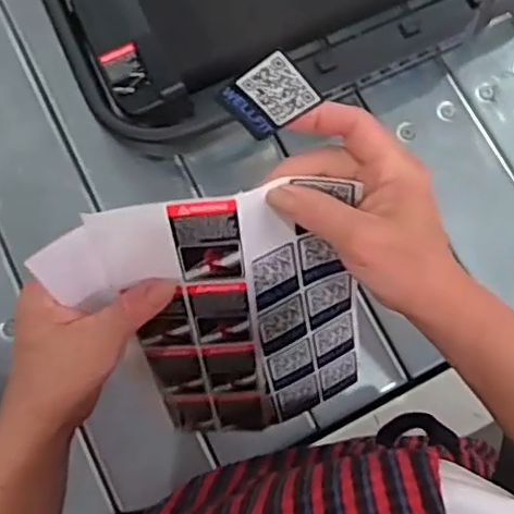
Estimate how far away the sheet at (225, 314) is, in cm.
43.3
